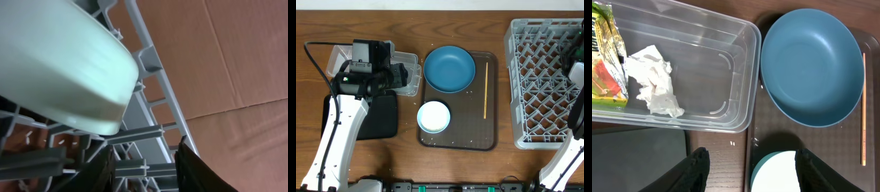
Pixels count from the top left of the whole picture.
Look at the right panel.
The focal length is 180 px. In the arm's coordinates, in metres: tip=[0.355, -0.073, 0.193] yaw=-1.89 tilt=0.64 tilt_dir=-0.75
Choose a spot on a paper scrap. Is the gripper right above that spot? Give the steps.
Paper scrap: pixel (653, 79)
Going straight down, the gripper lands at: (715, 130)
Offset right in the picture ≈ -0.086 m
Offset up in the picture ≈ 0.071 m
Picture right, in the arm's axes = (cos(yaw), sin(yaw)) = (cos(-1.89), sin(-1.89)) = (-0.314, -0.949)
Picture up, in the arm's axes = (-sin(yaw), cos(yaw)) = (0.949, -0.314)
Move = offset right * picture right + offset up * picture up = -0.086 * (-0.314, -0.949) + 0.071 * (0.949, -0.314) = (0.094, 0.059) m
Goal = tip + move = (0.355, -0.073) + (0.094, 0.059) = (0.449, -0.014) m
Distance to move = sqrt(0.094^2 + 0.059^2) = 0.111 m
Lined up (within 0.02 m)? 0.111 >= 0.02, so no
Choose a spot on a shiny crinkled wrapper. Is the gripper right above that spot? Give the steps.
Shiny crinkled wrapper: pixel (596, 57)
Going straight down, the gripper lands at: (715, 130)
Offset right in the picture ≈ -0.143 m
Offset up in the picture ≈ 0.089 m
Picture right, in the arm's axes = (cos(yaw), sin(yaw)) = (cos(-1.89), sin(-1.89)) = (-0.314, -0.949)
Picture up, in the arm's axes = (-sin(yaw), cos(yaw)) = (0.949, -0.314)
Move = offset right * picture right + offset up * picture up = -0.143 * (-0.314, -0.949) + 0.089 * (0.949, -0.314) = (0.129, 0.108) m
Goal = tip + move = (0.355, -0.073) + (0.129, 0.108) = (0.484, 0.035) m
Distance to move = sqrt(0.129^2 + 0.108^2) = 0.168 m
Lined up (within 0.02 m)? 0.168 >= 0.02, so no
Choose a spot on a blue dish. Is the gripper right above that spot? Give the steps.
Blue dish: pixel (811, 65)
Going straight down, the gripper lands at: (715, 130)
Offset right in the picture ≈ 0.183 m
Offset up in the picture ≈ 0.123 m
Picture right, in the arm's axes = (cos(yaw), sin(yaw)) = (cos(-1.89), sin(-1.89)) = (-0.314, -0.949)
Picture up, in the arm's axes = (-sin(yaw), cos(yaw)) = (0.949, -0.314)
Move = offset right * picture right + offset up * picture up = 0.183 * (-0.314, -0.949) + 0.123 * (0.949, -0.314) = (0.059, -0.212) m
Goal = tip + move = (0.355, -0.073) + (0.059, -0.212) = (0.414, -0.285) m
Distance to move = sqrt(0.059^2 + (-0.212)^2) = 0.220 m
Lined up (within 0.02 m)? 0.220 >= 0.02, so no
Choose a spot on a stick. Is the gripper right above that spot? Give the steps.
Stick: pixel (864, 106)
Going straight down, the gripper lands at: (715, 130)
Offset right in the picture ≈ 0.312 m
Offset up in the picture ≈ 0.046 m
Picture right, in the arm's axes = (cos(yaw), sin(yaw)) = (cos(-1.89), sin(-1.89)) = (-0.314, -0.949)
Picture up, in the arm's axes = (-sin(yaw), cos(yaw)) = (0.949, -0.314)
Move = offset right * picture right + offset up * picture up = 0.312 * (-0.314, -0.949) + 0.046 * (0.949, -0.314) = (-0.054, -0.311) m
Goal = tip + move = (0.355, -0.073) + (-0.054, -0.311) = (0.301, -0.384) m
Distance to move = sqrt((-0.054)^2 + (-0.311)^2) = 0.316 m
Lined up (within 0.02 m)? 0.316 >= 0.02, so no
